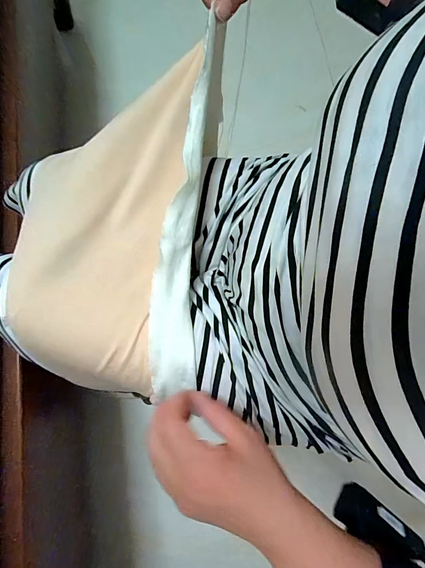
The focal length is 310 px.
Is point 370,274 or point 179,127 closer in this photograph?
point 370,274

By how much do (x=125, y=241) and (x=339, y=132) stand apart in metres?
0.222

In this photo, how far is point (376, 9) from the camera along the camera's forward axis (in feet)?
0.981

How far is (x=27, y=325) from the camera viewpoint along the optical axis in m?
0.303

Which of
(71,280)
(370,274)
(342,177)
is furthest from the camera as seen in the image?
(71,280)

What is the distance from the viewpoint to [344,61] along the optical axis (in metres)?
0.437

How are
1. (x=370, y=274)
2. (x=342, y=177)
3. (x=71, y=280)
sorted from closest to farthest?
(x=370, y=274) → (x=342, y=177) → (x=71, y=280)

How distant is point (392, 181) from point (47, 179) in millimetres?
338

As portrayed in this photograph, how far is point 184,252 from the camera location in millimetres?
320

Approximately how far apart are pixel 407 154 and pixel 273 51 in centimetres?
32.4

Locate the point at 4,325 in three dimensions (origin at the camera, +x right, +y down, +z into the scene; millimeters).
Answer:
(-214, 43, 308)

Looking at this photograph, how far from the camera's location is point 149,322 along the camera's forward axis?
0.299 m

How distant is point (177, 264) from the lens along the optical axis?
31.5cm

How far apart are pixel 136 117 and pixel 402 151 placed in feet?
0.857

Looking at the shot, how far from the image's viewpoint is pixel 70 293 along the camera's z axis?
30.6cm

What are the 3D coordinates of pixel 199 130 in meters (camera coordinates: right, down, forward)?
(-0.013, -0.152, 0.307)

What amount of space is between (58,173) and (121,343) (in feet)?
0.666

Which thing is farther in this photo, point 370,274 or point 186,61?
point 186,61

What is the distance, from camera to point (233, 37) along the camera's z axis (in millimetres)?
357

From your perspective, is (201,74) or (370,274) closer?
(370,274)

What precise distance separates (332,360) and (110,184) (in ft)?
0.901

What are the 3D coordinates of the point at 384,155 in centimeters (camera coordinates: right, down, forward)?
(9.0, -6.7, 16.5)

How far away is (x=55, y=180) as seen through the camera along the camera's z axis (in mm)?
335
